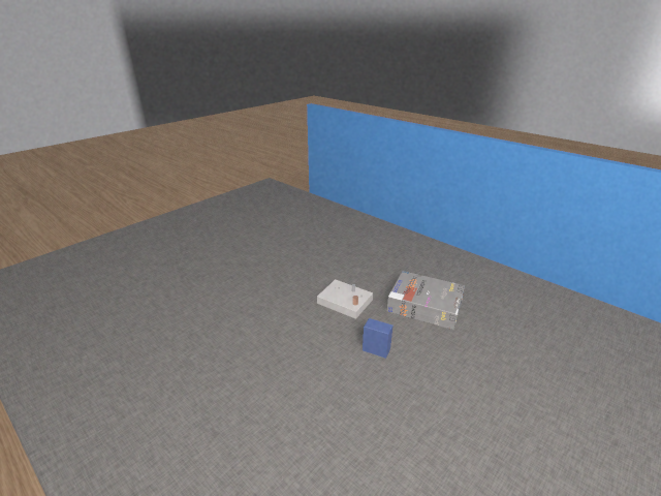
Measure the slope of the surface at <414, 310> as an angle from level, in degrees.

Approx. 90 degrees

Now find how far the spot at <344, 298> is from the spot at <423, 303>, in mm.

Approx. 139 mm

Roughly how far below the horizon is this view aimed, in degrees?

Approx. 30 degrees

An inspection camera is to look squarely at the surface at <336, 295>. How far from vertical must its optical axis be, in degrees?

Approx. 1 degree

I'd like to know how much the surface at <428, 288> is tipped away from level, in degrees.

Approx. 0 degrees

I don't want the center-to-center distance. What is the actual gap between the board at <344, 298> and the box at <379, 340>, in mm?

Approx. 58 mm

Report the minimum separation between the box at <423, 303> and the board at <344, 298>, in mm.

Approx. 34 mm

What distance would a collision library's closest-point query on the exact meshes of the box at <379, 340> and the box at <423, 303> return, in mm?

Approx. 86 mm

